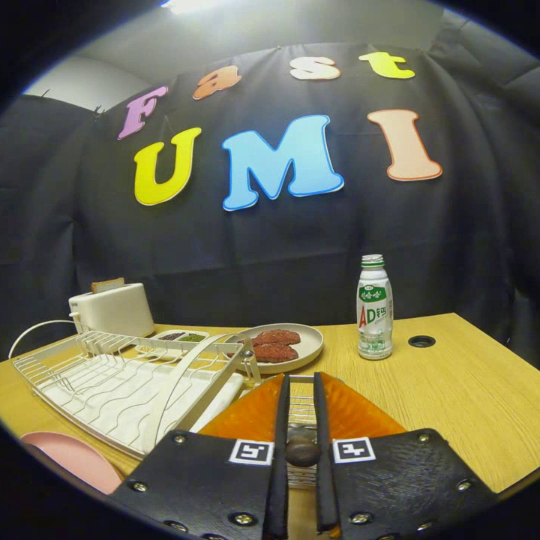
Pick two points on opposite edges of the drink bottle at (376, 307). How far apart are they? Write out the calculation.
True span ≈ 6.0 cm
Edges: (356, 307), (393, 307)
Span in the image = 393 - 356 = 37 px
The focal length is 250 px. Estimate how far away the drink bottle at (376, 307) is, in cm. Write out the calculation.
Distance = focal length * true span / span in the image = 250 * 6.0 / 37 = 40.5 cm
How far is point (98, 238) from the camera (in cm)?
73.6
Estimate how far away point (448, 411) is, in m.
0.204
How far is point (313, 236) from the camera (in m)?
0.622
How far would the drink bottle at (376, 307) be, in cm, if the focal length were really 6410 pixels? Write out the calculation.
Distance = focal length * true span / span in the image = 6410 * 6.0 / 37 = 1039.5 cm
